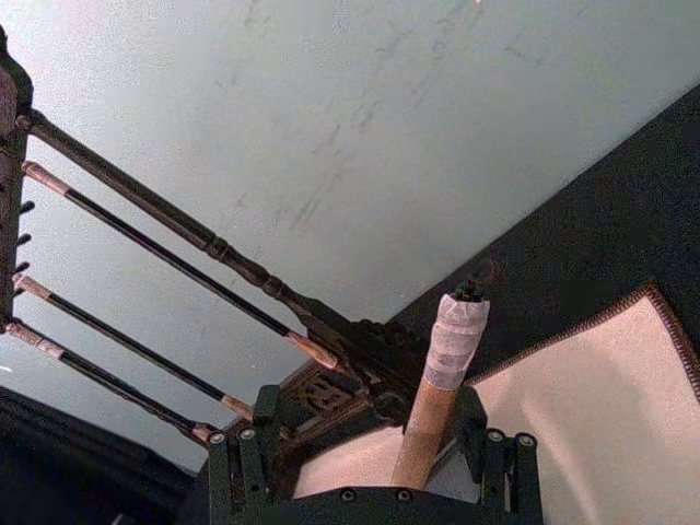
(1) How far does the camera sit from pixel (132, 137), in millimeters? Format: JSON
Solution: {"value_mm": 434}
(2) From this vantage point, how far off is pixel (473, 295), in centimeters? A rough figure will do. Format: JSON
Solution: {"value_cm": 14}
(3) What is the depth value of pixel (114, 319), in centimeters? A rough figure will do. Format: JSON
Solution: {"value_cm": 67}
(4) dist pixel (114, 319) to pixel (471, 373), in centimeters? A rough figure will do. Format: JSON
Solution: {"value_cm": 57}
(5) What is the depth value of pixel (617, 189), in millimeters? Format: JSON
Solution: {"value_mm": 298}
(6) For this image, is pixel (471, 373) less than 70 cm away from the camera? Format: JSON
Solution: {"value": true}
